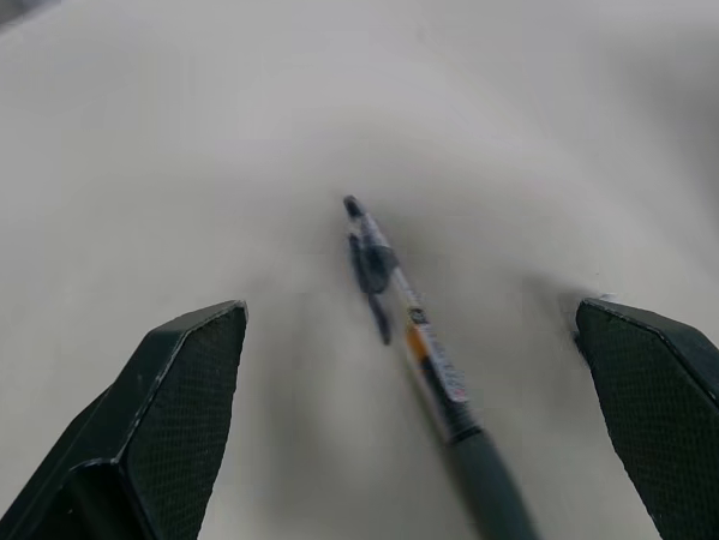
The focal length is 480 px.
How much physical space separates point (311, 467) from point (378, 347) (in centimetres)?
3.9

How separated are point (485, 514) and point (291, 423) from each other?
0.054 m

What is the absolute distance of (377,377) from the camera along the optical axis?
134 mm

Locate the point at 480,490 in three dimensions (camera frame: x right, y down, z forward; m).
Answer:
(0.030, 0.055, 0.116)

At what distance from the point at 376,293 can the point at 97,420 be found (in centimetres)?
9.7

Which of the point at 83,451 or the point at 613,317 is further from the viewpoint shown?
the point at 613,317

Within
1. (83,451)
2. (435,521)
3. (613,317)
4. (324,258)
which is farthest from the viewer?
(324,258)

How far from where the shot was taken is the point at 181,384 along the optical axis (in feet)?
0.230

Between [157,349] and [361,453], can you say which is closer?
[157,349]

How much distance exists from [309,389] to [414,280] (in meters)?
0.048

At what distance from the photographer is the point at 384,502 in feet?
0.377

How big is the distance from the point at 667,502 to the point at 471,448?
57mm

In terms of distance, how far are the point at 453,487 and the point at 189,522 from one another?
7.1 centimetres

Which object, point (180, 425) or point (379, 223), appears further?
point (379, 223)

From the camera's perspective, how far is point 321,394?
0.430 ft

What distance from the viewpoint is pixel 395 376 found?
134 mm

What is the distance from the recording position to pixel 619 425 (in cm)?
8.2

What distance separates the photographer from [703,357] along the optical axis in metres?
0.066

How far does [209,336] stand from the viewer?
0.083 m

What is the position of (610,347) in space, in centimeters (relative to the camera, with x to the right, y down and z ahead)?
(4.7, 1.5, 8.6)

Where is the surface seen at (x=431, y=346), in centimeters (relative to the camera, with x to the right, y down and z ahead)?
(2.1, 2.2, 13.7)

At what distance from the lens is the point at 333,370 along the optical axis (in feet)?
0.444

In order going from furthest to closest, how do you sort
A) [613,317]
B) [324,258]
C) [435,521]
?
[324,258] → [435,521] → [613,317]
